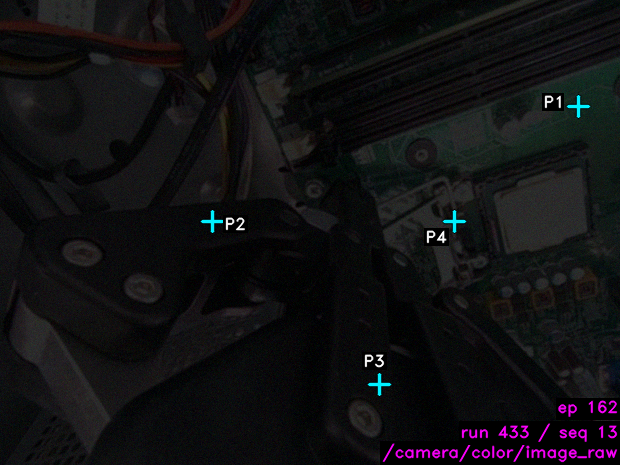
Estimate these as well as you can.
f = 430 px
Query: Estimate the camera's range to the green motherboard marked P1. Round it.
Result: 0.15 meters
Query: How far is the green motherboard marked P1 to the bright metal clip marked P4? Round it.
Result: 0.06 meters
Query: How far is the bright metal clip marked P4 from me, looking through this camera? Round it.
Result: 0.18 meters
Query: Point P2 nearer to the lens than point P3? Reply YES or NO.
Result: NO
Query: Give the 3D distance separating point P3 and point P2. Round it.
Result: 0.05 meters
